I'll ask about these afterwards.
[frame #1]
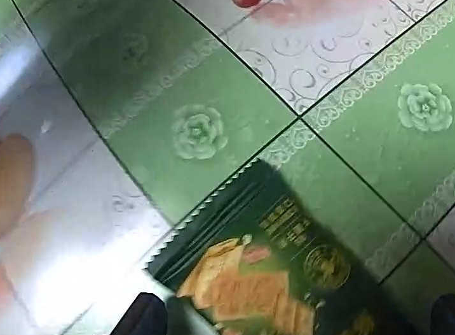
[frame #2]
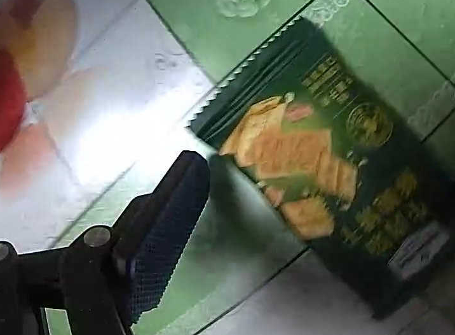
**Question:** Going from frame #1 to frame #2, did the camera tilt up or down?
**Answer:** down

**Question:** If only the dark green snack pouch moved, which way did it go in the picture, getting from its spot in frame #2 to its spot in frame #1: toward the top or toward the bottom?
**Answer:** toward the bottom

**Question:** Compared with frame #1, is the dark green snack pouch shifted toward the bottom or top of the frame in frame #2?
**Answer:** top

